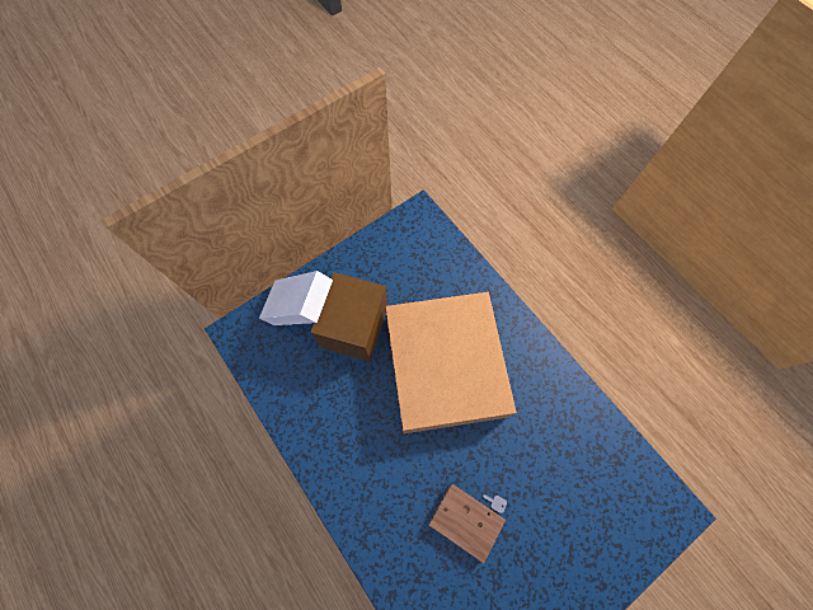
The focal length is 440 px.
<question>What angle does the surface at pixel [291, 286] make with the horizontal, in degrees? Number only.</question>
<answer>45</answer>
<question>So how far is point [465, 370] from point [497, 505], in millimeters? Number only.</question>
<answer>247</answer>
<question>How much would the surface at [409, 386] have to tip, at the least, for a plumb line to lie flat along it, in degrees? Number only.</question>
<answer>90</answer>
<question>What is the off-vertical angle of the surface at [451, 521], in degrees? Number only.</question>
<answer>90</answer>
